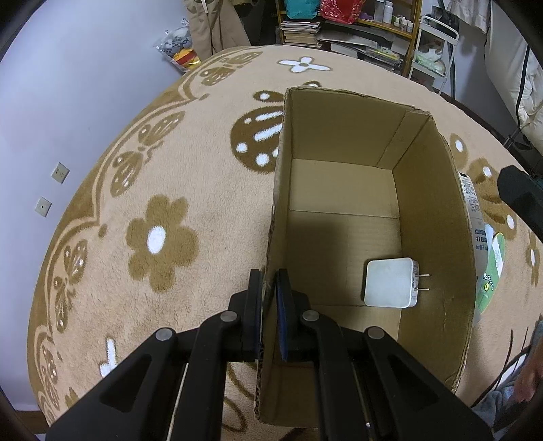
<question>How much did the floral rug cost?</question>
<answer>Can't tell from the photo.</answer>
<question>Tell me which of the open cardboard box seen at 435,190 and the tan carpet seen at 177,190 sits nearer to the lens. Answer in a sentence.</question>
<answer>Of the open cardboard box seen at 435,190 and the tan carpet seen at 177,190, the shallower in depth is the open cardboard box.</answer>
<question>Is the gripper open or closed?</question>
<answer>The gripper is slightly open, with a narrow gap between its jaws.</answer>
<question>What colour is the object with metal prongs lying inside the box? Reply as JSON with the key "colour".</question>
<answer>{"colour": "white"}</answer>
